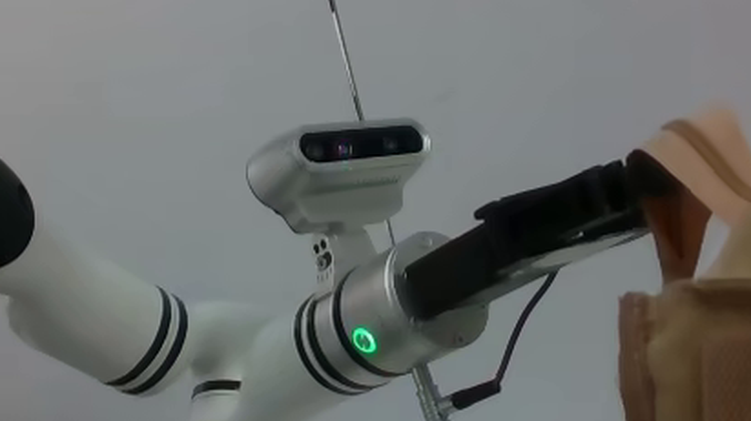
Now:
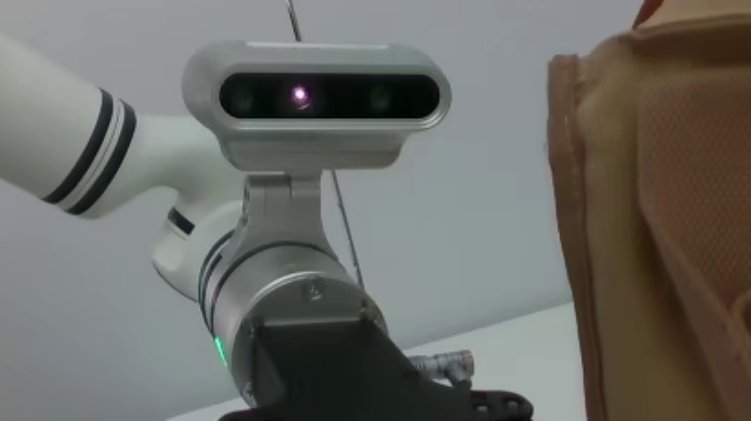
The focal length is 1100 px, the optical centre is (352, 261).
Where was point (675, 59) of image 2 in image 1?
[735, 313]
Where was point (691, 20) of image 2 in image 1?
[749, 279]
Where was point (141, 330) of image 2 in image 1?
out of view
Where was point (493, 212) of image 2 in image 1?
[572, 367]
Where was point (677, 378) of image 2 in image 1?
out of view
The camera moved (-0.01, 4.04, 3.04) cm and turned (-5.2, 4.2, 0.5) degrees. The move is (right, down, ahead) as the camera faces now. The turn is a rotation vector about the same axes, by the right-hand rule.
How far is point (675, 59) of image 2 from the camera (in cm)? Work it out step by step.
Match in image 1: (735, 313)
Lens distortion: small
Corrected for the turn = (735, 313) rotated by (5.2, -4.2, -0.5) degrees = (647, 210)
Shift in y = 210 - 59 = 151 px
Pixels from centre = 210 - 261 = -51 px
Depth = (focal length · move down - pixels from centre · move ahead) / shift = (1100 · 4.04 - (-51) · 3.04) / 151 = (4444 - (-155.04)) / 151 = 4599.04 / 151 = 30.5 cm
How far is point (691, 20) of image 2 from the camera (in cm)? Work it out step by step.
Match in image 1: (749, 279)
Lens distortion: small
Corrected for the turn = (749, 279) rotated by (5.2, -4.2, -0.5) degrees = (661, 177)
Shift in y = 177 - 20 = 157 px
Pixels from centre = 177 - 261 = -84 px
Depth = (focal length · move down - pixels from centre · move ahead) / shift = (1100 · 4.04 - (-84) · 3.04) / 157 = (4444 - (-255.36)) / 157 = 4699.36 / 157 = 29.9 cm
